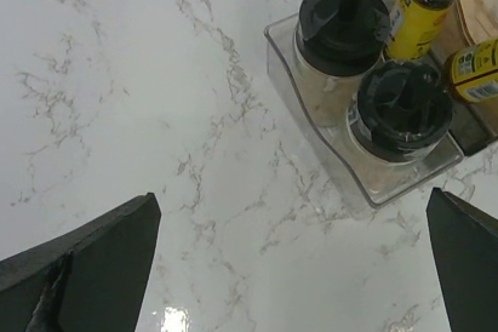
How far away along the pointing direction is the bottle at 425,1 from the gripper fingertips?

8.1 inches

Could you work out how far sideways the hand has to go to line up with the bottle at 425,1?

right by 3.6 inches

